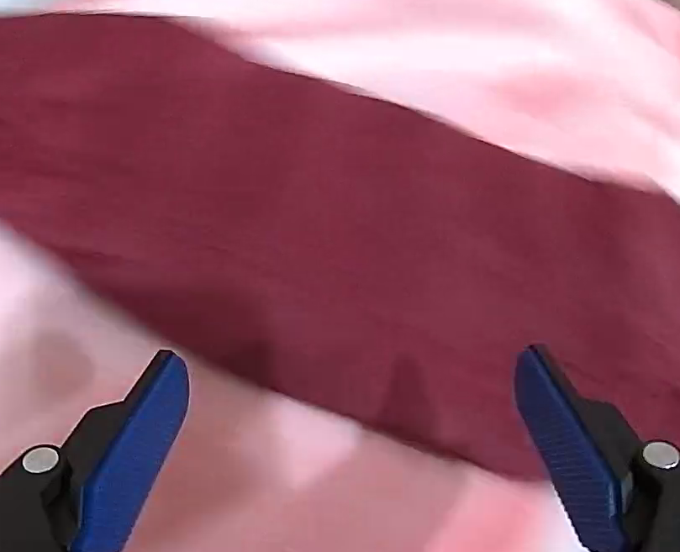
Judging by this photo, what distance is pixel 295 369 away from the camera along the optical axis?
0.567 ft

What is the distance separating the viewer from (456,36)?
288 millimetres

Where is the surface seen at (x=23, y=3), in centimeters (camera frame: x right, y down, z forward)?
(-18.6, -15.0, 22.7)

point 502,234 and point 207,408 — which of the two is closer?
point 207,408

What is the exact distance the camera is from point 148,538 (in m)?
0.132

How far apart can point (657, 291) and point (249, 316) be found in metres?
0.196

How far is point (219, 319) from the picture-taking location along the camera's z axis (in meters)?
0.171

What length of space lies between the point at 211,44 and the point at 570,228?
200mm

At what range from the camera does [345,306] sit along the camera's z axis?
0.187 m

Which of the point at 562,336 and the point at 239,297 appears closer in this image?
the point at 239,297

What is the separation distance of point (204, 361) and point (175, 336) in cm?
1.3

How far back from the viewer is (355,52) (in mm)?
275

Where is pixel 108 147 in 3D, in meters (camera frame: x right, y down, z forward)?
(-0.090, -0.048, 0.181)

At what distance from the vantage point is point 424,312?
19.6 cm

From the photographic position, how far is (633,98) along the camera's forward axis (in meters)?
0.330

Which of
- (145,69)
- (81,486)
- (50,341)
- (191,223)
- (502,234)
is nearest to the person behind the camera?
(81,486)

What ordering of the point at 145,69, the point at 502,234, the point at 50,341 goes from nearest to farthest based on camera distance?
the point at 50,341
the point at 145,69
the point at 502,234

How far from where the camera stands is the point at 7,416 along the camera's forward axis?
13.5 cm

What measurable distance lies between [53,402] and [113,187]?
8.0 cm

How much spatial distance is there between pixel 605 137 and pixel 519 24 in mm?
100

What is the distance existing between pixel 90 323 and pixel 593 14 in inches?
14.75

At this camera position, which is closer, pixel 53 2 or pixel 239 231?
pixel 239 231

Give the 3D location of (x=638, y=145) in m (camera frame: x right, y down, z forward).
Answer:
(0.226, -0.092, 0.335)
